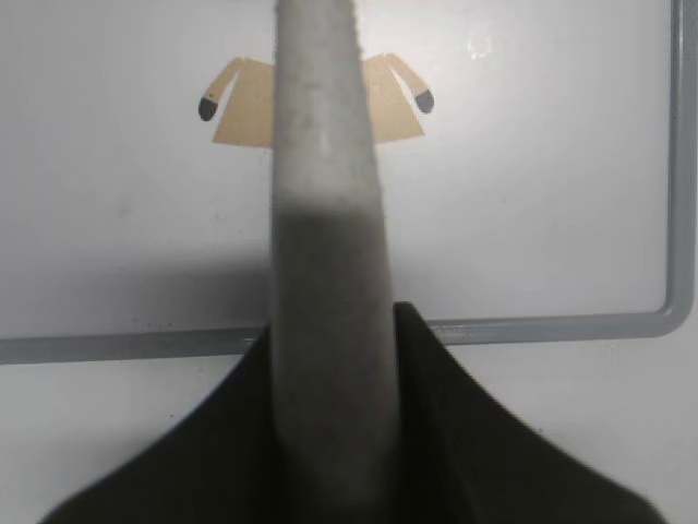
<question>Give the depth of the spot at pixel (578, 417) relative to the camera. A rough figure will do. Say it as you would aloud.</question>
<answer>one hundred seventy-four millimetres</answer>
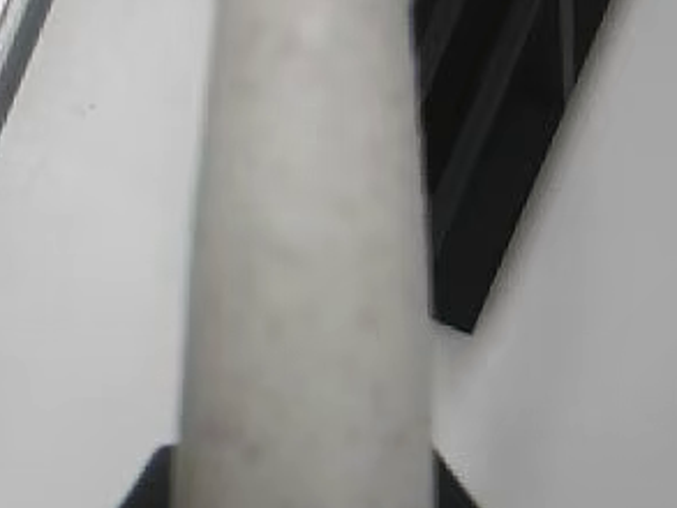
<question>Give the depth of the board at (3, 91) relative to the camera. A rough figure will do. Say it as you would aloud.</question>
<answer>three hundred fifty-six millimetres</answer>
